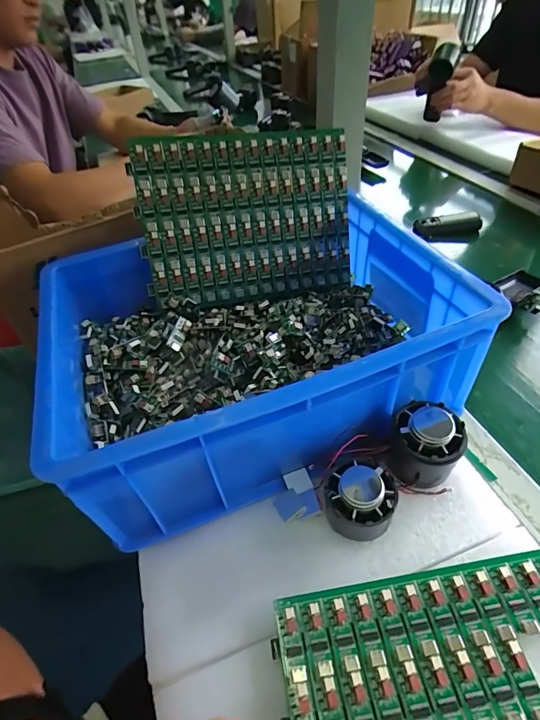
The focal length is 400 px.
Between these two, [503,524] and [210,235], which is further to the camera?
[210,235]

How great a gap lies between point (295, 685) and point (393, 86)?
5.014 ft

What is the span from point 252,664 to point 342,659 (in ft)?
0.19

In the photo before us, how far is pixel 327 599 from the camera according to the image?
0.26m

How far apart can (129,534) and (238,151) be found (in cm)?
36.3

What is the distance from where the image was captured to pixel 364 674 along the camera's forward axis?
23.6cm

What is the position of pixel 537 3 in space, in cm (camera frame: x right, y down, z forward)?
(71.5, -95.4, 108.3)

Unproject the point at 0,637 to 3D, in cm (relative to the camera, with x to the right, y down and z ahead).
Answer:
(-18.3, 18.8, 27.5)

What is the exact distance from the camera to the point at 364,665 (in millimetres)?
239

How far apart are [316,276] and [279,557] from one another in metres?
0.30

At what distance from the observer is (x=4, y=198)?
553 mm

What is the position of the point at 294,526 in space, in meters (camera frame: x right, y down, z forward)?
(0.019, 0.129, 0.313)

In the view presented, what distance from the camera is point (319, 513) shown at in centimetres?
31.4

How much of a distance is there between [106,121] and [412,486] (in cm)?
126.9

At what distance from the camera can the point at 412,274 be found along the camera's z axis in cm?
38.9

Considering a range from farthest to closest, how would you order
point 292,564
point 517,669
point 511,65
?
point 511,65 > point 292,564 > point 517,669

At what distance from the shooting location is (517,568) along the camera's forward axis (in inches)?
10.56

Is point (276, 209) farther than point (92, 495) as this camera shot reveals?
Yes

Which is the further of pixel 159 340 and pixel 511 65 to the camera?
pixel 511 65

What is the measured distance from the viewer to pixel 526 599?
0.26 meters

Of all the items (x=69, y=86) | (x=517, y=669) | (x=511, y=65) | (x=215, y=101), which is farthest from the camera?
(x=511, y=65)

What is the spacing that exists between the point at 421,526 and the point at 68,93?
51.43 inches

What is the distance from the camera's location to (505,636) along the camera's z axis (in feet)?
0.80
